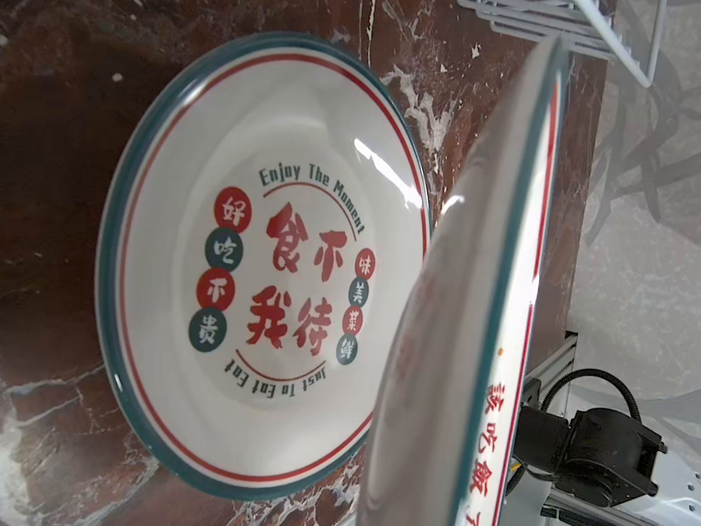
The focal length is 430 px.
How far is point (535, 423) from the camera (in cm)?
49.5
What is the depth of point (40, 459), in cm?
15.0
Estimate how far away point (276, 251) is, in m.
0.203
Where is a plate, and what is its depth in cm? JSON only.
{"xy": [265, 226], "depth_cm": 19.6}
